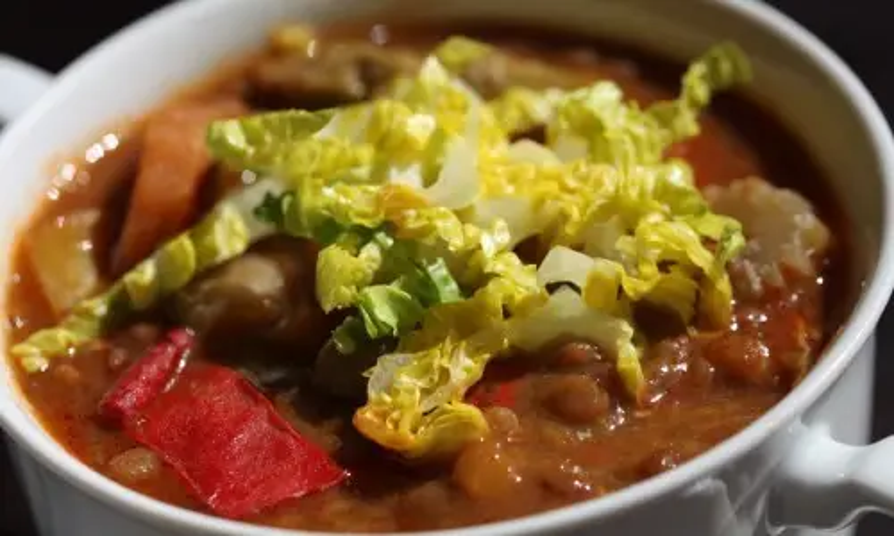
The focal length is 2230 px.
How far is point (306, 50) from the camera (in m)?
0.33
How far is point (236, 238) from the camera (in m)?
0.28
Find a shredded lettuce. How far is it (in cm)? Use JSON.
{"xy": [463, 226], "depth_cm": 26.8}
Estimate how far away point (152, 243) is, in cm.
28.8
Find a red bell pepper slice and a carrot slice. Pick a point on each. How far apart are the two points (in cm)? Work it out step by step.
Red bell pepper slice: at (231, 443), depth ≈ 25.5 cm
Carrot slice: at (168, 175), depth ≈ 29.1 cm
Gap in the image plane ≈ 3.4 cm
Depth gap = 29.1 - 25.5 = 3.6 cm
Distance = sqrt(gap in the image plane^2 + depth gap^2) = sqrt(3.4^2 + 3.6^2) = 5.0 cm
